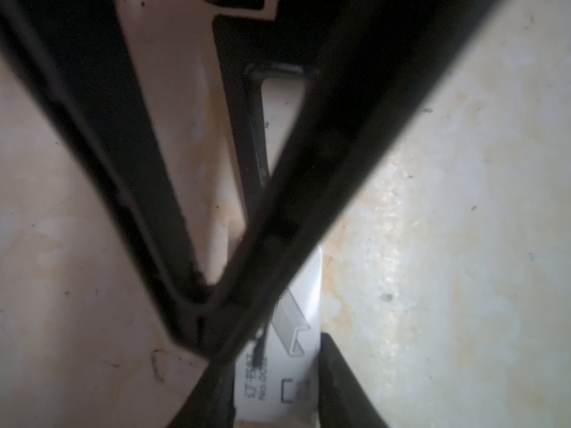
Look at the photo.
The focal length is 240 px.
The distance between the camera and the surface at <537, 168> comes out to 10.5 centimetres.
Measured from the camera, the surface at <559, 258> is 10.3 centimetres away.
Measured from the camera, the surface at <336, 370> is 7.5 centimetres away.
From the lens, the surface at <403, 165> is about 10.4 centimetres away.
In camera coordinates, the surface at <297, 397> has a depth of 8.3 centimetres.
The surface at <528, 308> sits 10.1 centimetres from the camera.
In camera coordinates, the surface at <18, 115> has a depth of 10.3 centimetres.
